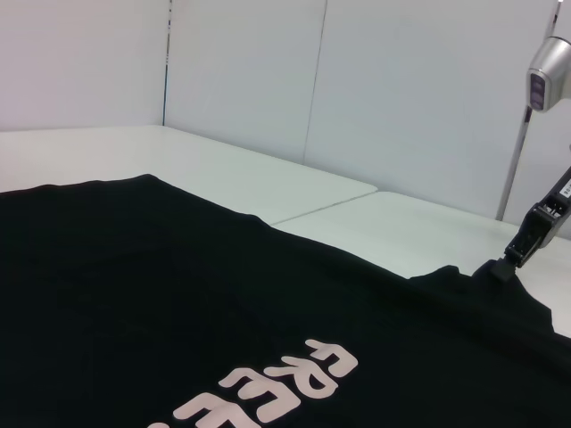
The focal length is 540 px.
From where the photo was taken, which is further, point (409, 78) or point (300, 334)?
point (409, 78)

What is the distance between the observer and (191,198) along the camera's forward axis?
73.3 cm

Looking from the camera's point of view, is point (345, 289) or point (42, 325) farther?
point (345, 289)

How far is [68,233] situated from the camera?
1.860ft

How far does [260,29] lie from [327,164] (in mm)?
291

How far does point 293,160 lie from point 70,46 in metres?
0.46

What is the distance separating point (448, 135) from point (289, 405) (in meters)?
0.65

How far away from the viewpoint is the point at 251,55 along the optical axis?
1068 millimetres

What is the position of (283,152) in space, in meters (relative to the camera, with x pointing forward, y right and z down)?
(1.071, 0.008, -0.128)

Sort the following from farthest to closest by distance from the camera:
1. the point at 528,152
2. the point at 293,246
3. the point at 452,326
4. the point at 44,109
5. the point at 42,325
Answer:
the point at 44,109 → the point at 528,152 → the point at 293,246 → the point at 452,326 → the point at 42,325

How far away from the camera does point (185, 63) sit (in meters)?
1.16

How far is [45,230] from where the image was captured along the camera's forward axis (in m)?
0.57

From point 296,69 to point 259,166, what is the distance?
0.647 feet

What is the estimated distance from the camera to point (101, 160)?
87.3 cm

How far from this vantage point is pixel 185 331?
421 mm

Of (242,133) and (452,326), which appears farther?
(242,133)

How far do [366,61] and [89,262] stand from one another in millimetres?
624

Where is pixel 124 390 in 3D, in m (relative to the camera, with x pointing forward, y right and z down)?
(0.346, -0.098, 0.109)

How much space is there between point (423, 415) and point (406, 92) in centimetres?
65.9

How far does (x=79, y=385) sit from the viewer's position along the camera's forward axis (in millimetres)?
343

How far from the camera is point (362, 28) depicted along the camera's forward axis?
36.80 inches

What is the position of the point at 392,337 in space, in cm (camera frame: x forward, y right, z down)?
(45.3, 9.3, 10.0)

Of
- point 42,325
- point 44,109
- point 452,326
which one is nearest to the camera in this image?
point 42,325
